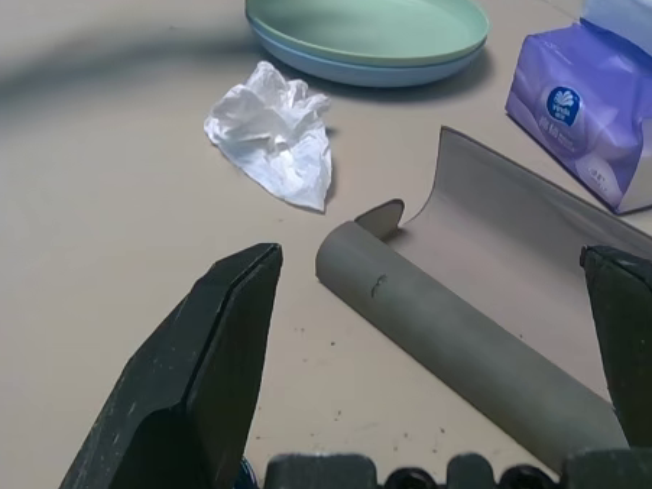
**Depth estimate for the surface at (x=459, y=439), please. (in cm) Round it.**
Looks like 21 centimetres.

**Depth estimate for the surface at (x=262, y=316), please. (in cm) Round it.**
Looks like 11 centimetres.

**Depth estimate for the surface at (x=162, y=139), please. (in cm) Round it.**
Looks like 33 centimetres.

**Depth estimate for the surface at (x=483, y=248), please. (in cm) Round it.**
Looks like 27 centimetres.

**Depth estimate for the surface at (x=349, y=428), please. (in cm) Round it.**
Looks like 21 centimetres.

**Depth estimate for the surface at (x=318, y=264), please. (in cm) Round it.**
Looks like 25 centimetres.

